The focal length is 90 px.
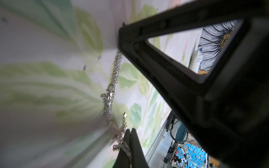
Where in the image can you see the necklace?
(111, 92)

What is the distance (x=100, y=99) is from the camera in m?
0.070

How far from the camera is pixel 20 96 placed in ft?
0.125

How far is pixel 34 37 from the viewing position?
0.120 ft

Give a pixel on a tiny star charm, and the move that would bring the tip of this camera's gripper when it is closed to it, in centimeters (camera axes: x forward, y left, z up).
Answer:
(124, 114), offset (0.7, 0.7, 1.6)

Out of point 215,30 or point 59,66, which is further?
point 215,30

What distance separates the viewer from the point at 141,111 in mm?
137

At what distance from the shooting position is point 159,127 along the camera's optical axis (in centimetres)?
25.7

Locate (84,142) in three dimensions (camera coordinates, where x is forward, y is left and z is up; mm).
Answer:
(69, 35, -42)

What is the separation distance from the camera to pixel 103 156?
0.301ft

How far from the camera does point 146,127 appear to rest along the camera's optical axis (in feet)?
0.553

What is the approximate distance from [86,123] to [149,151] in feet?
0.775

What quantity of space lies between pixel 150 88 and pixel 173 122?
0.982ft

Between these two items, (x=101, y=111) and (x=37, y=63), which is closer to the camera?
(x=37, y=63)

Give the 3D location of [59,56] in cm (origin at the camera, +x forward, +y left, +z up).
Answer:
(4.5, 3.4, 1.1)

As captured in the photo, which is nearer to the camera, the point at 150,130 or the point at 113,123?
the point at 113,123

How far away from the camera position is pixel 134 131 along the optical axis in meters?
0.089

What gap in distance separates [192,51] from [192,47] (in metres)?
0.038

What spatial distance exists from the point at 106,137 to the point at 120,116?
2.1 centimetres
